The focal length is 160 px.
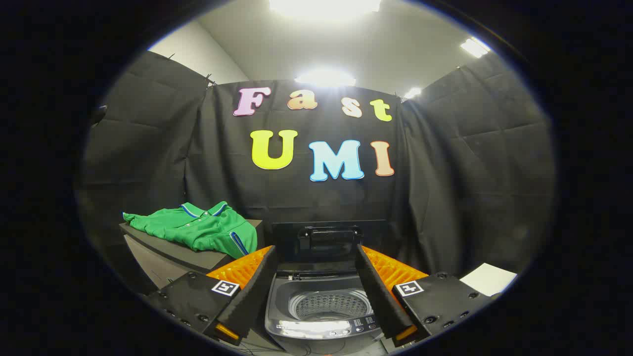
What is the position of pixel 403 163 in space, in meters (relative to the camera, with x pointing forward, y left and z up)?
(1.078, -0.610, 0.181)

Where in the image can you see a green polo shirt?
(200, 228)

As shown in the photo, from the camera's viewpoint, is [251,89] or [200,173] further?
[251,89]

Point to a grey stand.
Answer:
(168,254)

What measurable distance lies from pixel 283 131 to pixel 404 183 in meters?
0.952

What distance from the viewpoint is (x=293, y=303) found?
0.379 m

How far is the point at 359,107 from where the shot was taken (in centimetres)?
114.4

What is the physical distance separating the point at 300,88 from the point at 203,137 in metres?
0.884

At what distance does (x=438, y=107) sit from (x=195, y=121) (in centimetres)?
175.7

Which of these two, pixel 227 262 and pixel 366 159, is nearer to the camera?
pixel 227 262

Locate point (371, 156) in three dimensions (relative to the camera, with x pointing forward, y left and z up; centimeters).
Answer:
(109.4, -35.4, 22.5)

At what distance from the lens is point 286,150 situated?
1.046 meters

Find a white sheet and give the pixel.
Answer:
(489, 279)

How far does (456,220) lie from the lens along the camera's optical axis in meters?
0.635

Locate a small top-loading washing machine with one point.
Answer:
(324, 316)

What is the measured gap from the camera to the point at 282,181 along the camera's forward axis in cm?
101.5

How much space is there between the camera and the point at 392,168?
3.632 ft

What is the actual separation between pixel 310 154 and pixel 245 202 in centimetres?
56.4

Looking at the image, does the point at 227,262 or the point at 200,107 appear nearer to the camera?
the point at 227,262

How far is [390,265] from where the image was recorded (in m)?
0.105

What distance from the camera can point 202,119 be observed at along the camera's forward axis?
889 mm
